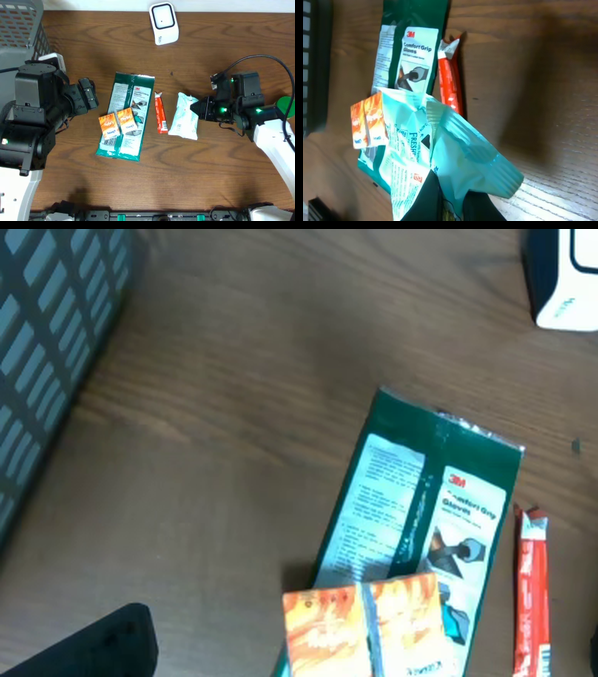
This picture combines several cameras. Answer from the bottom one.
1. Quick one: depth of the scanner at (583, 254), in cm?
42
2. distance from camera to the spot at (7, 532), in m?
0.37
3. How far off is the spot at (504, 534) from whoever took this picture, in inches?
16
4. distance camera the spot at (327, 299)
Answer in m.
0.45
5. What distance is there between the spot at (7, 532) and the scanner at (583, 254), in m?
0.51
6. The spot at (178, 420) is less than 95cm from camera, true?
yes
